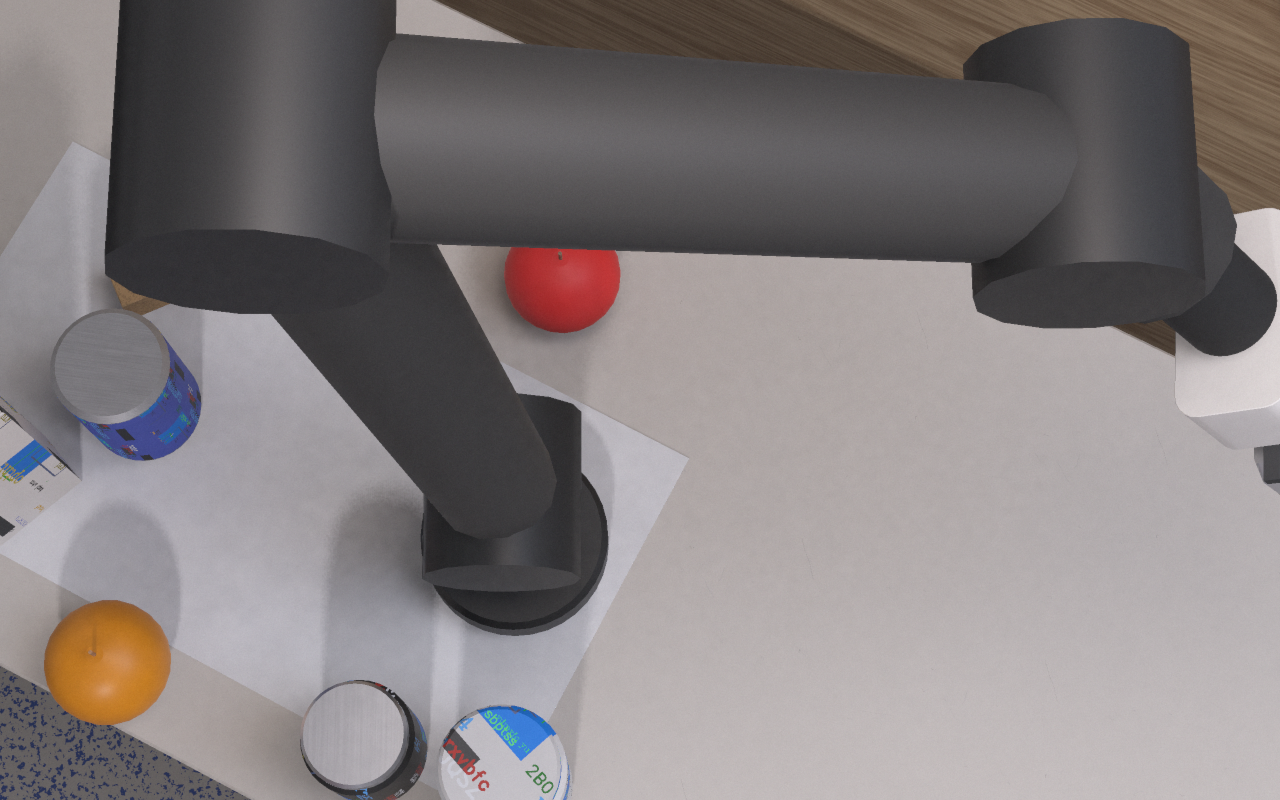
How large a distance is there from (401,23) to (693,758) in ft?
1.787

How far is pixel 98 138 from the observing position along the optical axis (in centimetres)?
151.3

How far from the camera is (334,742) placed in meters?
1.304

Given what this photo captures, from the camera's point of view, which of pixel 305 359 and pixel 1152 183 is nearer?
pixel 1152 183

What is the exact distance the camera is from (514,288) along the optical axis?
143.2cm

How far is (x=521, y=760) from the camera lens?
4.155 ft

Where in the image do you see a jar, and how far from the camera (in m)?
(363, 741), 1.304 m

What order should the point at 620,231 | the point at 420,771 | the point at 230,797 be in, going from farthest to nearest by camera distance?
the point at 230,797
the point at 420,771
the point at 620,231

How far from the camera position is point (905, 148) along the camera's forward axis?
0.804 meters

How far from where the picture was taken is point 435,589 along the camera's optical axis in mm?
1426

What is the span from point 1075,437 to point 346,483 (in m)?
0.483

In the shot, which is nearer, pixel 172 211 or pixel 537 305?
pixel 172 211

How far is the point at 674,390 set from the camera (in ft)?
4.820

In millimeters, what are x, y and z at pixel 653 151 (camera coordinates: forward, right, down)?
(756, 5, -85)

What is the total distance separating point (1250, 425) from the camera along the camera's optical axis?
0.987 meters

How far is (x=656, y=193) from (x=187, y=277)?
0.533 feet

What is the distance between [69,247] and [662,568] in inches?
17.99

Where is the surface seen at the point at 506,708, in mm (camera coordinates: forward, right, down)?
(1274, -77, 178)
